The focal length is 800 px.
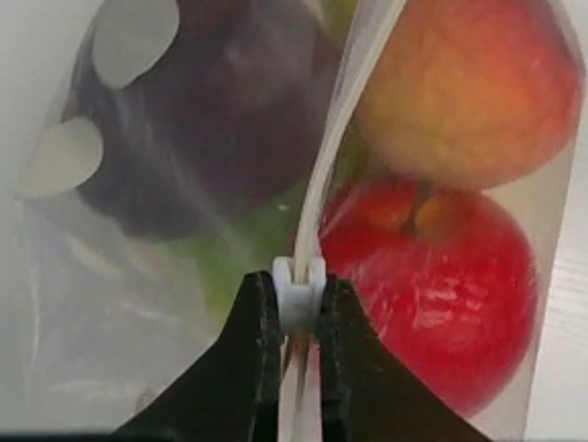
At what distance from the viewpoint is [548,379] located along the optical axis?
0.367m

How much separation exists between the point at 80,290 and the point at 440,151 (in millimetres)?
199

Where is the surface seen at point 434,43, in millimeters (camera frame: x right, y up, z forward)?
(36, 46, 202)

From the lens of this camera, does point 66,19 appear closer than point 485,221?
No

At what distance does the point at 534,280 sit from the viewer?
22.7 centimetres

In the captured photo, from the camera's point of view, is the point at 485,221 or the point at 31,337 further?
the point at 31,337

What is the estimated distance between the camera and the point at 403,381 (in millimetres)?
94

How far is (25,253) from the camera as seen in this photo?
35.9cm

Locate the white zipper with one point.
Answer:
(379,7)

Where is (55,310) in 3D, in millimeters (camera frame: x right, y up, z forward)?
(-105, -39, 354)

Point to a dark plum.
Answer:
(200, 92)

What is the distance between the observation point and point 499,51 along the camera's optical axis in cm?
20.3

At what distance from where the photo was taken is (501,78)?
0.203 meters

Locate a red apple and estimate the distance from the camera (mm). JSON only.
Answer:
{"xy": [434, 290], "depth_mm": 210}

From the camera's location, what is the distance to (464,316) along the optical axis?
0.211 meters

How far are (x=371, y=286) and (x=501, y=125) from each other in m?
0.054

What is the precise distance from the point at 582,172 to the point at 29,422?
0.279 m

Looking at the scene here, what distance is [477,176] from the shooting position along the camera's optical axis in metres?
0.213

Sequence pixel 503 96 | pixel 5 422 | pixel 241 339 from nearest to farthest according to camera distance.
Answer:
1. pixel 241 339
2. pixel 503 96
3. pixel 5 422

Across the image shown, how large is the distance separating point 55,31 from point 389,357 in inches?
12.25
